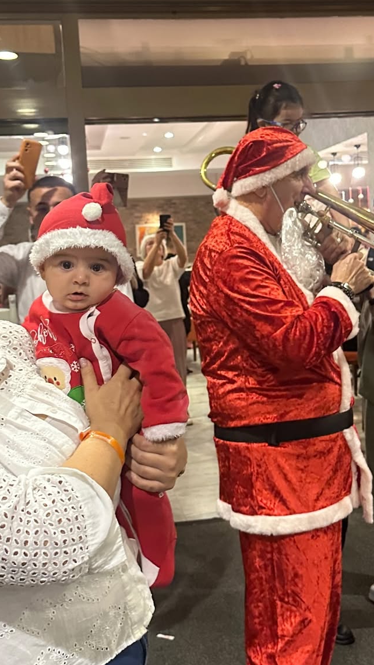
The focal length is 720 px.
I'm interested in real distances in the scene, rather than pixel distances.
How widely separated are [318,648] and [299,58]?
2.97m

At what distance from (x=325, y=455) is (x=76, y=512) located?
88cm

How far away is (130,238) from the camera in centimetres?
430

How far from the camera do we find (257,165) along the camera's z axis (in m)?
1.71

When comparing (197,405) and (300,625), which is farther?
(197,405)

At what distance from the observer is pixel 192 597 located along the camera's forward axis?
3.17 meters

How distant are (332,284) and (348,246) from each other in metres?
0.16

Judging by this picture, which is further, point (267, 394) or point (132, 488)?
point (267, 394)

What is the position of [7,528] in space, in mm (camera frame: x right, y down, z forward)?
(-220, 241, 920)

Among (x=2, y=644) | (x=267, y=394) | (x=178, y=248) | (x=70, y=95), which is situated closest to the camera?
(x=2, y=644)

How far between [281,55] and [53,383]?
3.00m

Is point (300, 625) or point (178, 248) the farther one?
point (178, 248)

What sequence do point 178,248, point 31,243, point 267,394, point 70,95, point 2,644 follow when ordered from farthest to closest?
1. point 178,248
2. point 70,95
3. point 31,243
4. point 267,394
5. point 2,644

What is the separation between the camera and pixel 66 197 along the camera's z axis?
9.05 feet

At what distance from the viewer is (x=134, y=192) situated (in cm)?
771

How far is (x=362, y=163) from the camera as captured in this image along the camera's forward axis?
13.3 feet

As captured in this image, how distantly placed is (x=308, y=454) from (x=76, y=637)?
0.81 meters

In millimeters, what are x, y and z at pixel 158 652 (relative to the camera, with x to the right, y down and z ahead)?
(-104, 1196, 2777)

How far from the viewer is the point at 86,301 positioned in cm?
131

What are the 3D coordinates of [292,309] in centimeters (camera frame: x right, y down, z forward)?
(24, -5, 160)

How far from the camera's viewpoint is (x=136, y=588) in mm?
1145

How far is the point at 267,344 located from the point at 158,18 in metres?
2.63

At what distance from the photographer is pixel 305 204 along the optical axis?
1762 mm
